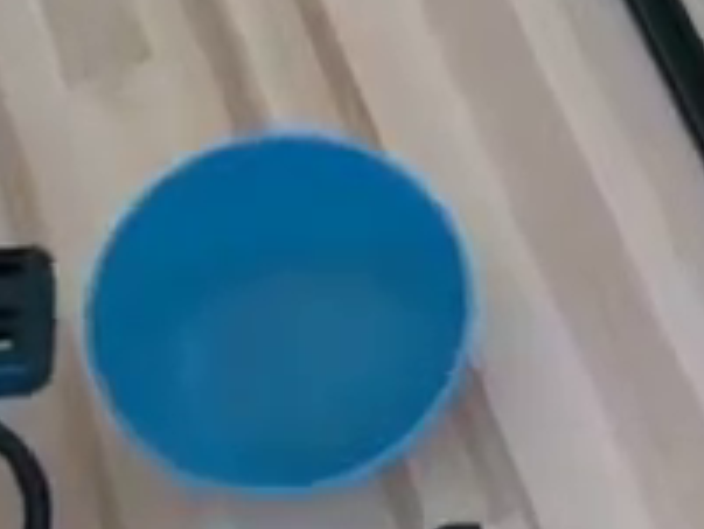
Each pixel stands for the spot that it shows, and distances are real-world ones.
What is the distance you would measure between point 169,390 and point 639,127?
25.2cm

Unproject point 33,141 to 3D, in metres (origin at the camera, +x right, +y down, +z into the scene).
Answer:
(-0.147, -0.056, 0.576)

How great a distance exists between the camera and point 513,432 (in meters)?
0.49

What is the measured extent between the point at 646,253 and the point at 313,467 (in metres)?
0.18

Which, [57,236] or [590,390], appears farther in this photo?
[57,236]

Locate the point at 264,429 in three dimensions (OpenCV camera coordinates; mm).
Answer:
(-36, 71, 494)

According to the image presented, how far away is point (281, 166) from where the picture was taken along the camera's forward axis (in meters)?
0.49

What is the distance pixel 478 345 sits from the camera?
1.681 ft

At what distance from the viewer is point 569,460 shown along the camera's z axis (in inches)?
19.12

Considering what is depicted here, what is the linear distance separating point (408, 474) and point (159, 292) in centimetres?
13.0

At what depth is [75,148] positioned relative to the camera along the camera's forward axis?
573mm

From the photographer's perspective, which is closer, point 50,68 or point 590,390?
point 590,390

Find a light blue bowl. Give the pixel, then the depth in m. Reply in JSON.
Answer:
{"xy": [281, 313], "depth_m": 0.518}

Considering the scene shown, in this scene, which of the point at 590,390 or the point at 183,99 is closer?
the point at 590,390

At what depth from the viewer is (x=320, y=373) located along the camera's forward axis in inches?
19.85

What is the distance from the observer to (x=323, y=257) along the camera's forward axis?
522mm

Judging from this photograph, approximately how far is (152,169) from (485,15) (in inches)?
7.07

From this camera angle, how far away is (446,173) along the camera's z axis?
0.55 meters
